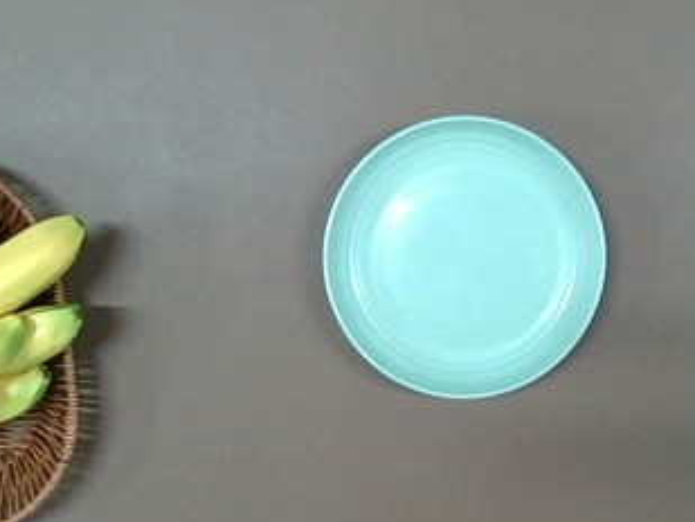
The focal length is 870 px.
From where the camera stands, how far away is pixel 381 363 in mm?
622

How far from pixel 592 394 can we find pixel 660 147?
18.7 cm

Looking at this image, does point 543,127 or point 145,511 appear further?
point 145,511

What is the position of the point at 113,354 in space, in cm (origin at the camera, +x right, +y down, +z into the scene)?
(-17.1, 7.0, 66.2)

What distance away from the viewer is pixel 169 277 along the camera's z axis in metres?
0.655

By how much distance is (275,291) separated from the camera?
2.126 ft

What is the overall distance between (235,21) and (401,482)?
355mm

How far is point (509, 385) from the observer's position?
613 mm

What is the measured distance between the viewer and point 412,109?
0.632 m

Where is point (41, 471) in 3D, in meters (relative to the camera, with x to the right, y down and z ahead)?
(-0.221, 0.154, 0.647)

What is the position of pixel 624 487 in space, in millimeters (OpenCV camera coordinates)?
(209, 171, 632)

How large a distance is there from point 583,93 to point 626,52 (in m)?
0.041

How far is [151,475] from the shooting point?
66.5cm

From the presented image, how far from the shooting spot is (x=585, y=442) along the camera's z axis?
633 mm

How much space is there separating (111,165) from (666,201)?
402 mm

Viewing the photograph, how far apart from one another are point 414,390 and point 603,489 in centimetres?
16.3

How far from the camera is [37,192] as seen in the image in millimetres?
659

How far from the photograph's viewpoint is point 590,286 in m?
0.608

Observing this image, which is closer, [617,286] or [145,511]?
[617,286]

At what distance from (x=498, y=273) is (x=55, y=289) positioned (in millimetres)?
311
